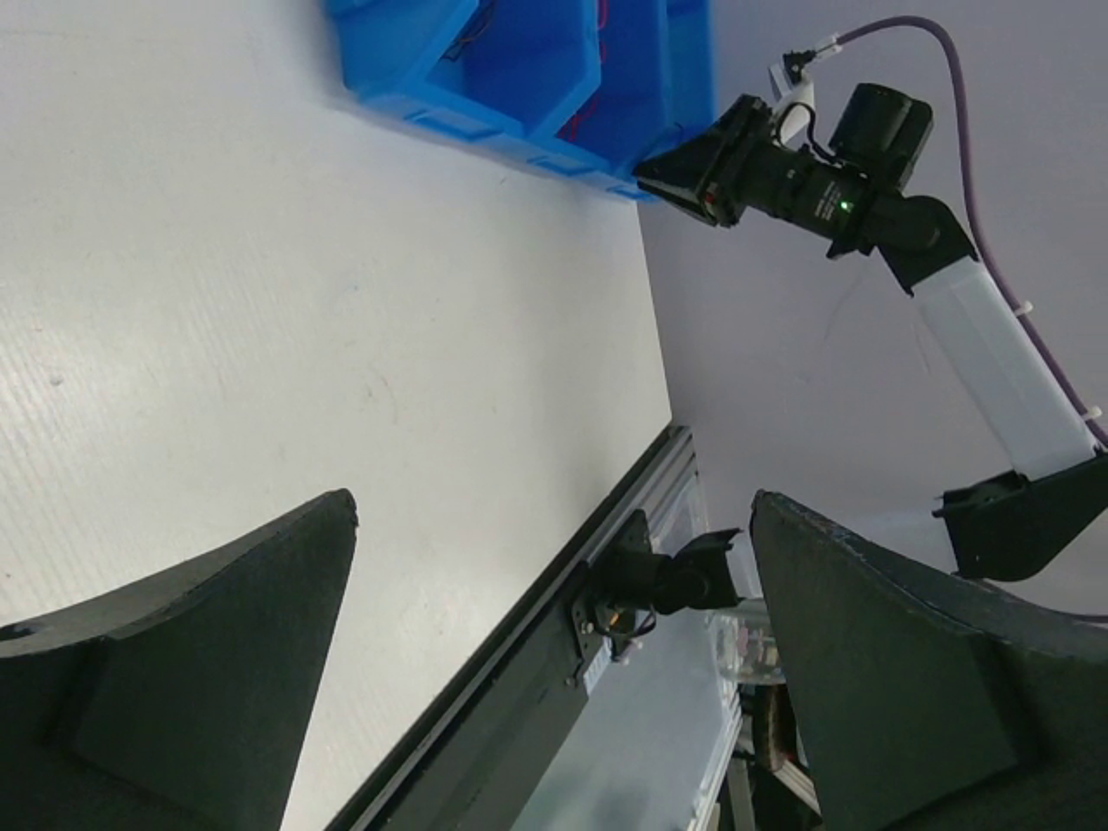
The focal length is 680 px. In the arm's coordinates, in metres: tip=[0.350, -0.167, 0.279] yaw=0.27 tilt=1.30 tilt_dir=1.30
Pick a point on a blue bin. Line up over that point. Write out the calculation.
Blue bin: pixel (566, 87)
Going straight down, the gripper lands: left of the image
Error right in the image ≈ 0.282 m
Error up in the image ≈ 0.291 m
Image right, in the arm's axes = (cos(yaw), sin(yaw)) = (cos(0.27), sin(0.27)) = (0.964, 0.267)
Image up, in the arm's axes = (-sin(yaw), cos(yaw)) = (-0.267, 0.964)
Move = error right × image right + error up × image up = 0.282 × (0.964, 0.267) + 0.291 × (-0.267, 0.964) = (0.194, 0.356) m
Target = tip + move = (0.350, -0.167) + (0.194, 0.356) = (0.544, 0.189) m
Distance to move = √(0.194² + 0.356²) = 0.405 m
Lined up before moving (within 0.02 m)? 0.405 ≥ 0.02, so no
